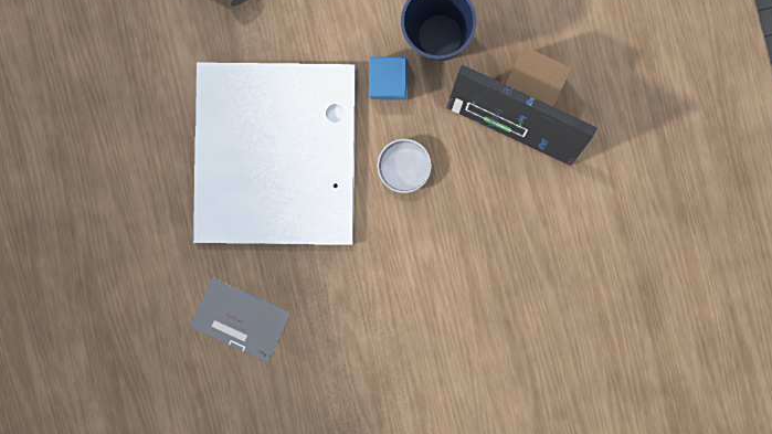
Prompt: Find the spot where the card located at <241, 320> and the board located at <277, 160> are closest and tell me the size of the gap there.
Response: 1.4 in.

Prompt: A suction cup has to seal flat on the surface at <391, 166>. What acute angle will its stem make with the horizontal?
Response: 90 deg.

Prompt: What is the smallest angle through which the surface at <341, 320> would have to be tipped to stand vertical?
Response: 90 deg.

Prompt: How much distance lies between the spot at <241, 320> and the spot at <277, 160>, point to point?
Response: 6.4 in.

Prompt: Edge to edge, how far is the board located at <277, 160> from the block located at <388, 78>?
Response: 0.6 in.

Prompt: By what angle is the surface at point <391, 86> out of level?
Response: 0 deg.

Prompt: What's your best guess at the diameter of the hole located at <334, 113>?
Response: 0.7 in.

